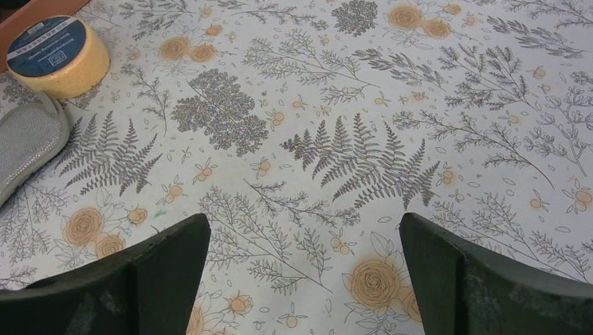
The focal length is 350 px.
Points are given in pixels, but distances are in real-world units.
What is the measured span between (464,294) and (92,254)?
0.349 m

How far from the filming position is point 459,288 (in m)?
0.091

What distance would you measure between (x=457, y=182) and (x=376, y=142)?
0.086 meters

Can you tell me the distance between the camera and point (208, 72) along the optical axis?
41.8cm

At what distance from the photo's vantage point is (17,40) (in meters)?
0.425

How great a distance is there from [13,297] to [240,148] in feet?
1.010

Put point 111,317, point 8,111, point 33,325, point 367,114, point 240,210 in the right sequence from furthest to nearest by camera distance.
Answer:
point 8,111
point 367,114
point 240,210
point 111,317
point 33,325

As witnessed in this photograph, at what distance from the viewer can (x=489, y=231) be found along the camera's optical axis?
0.966ft

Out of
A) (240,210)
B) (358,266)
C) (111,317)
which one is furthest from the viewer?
(240,210)

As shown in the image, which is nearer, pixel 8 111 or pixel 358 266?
pixel 358 266

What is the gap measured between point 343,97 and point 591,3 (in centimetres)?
31.0

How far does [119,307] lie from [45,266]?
1.087 ft

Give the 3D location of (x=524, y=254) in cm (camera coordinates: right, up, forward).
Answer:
(19.4, -7.4, 28.3)

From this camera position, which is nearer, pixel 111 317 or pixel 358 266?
pixel 111 317

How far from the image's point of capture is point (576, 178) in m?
0.305

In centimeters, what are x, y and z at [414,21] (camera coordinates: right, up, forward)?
(14.2, 17.5, 41.2)

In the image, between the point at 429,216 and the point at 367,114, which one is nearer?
the point at 429,216

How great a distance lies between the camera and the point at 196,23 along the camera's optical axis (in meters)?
0.458

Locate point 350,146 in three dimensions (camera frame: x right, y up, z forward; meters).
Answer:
(0.055, 0.022, 0.350)

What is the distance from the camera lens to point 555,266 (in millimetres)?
276

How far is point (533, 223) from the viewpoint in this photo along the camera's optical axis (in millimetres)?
293

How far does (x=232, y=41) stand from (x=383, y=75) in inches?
7.55

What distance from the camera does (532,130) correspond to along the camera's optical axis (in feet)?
1.087
